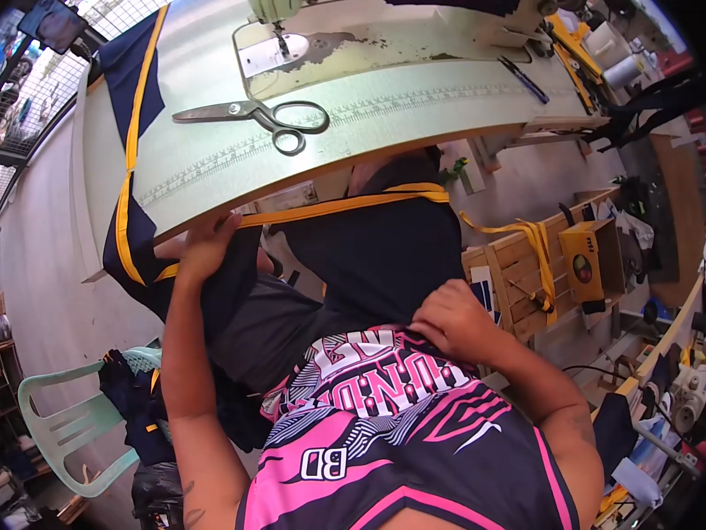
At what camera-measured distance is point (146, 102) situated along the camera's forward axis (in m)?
0.27

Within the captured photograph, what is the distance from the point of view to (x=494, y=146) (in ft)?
2.87

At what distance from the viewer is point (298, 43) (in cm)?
27.9

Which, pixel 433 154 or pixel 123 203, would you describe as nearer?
pixel 123 203

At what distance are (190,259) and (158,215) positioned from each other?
77 millimetres

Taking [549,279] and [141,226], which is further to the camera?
[549,279]

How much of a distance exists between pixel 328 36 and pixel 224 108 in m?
0.18

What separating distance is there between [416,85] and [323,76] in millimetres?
120

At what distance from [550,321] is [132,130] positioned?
3.375 feet

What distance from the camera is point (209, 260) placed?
0.34m

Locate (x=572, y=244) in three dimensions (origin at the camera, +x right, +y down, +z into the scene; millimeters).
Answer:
(596, -60, 552)

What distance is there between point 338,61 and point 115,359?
3.022 feet

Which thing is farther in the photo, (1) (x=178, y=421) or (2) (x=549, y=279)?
(2) (x=549, y=279)

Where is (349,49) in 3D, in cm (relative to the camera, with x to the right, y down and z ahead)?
(0.1, -29.5, 28.4)

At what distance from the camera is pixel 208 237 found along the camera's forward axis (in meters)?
0.34

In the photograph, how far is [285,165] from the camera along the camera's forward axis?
0.29 meters

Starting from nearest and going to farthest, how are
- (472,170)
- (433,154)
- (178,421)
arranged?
(178,421) < (433,154) < (472,170)

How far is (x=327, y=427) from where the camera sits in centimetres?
24.2

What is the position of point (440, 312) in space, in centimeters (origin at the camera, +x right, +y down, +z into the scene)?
(11.0, 5.8, 32.2)

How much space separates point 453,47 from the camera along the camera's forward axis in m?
0.29

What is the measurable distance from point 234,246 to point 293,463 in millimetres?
313

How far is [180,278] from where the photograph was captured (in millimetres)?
321

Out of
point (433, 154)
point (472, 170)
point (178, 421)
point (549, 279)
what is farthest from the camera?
point (472, 170)
